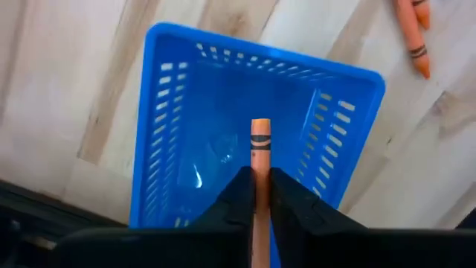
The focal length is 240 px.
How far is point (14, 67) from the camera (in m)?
0.160
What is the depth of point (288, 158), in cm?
18.6
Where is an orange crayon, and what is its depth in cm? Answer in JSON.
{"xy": [259, 149], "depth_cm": 9.8}
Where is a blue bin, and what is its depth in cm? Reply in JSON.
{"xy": [222, 134], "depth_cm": 17.9}
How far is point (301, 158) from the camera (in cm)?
18.2
